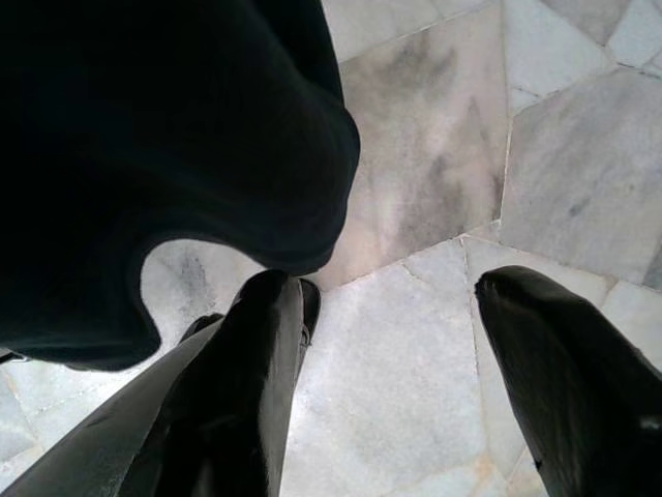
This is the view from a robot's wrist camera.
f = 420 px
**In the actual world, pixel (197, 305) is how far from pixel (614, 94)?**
0.736m

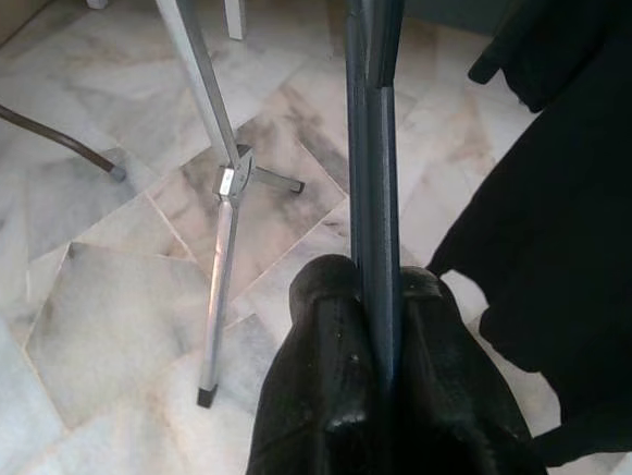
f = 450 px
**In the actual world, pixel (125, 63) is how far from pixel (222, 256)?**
0.781m

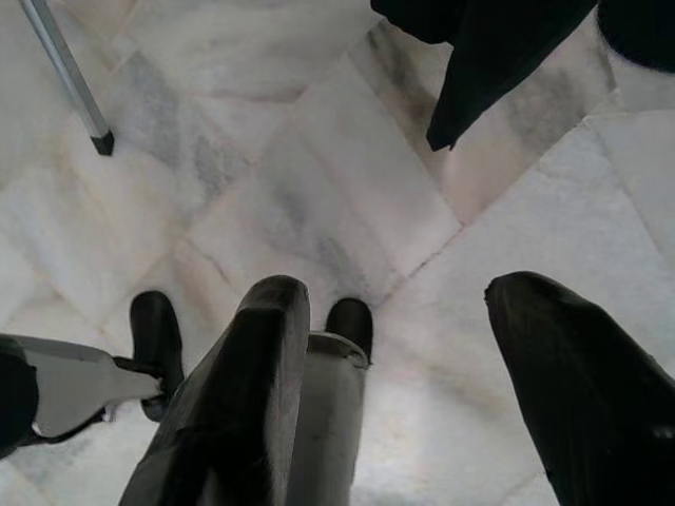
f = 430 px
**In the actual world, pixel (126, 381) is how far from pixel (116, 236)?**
0.253m

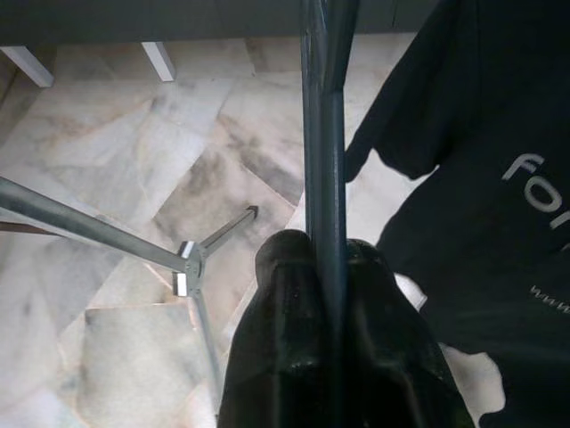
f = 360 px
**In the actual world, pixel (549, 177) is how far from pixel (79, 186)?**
1.067m

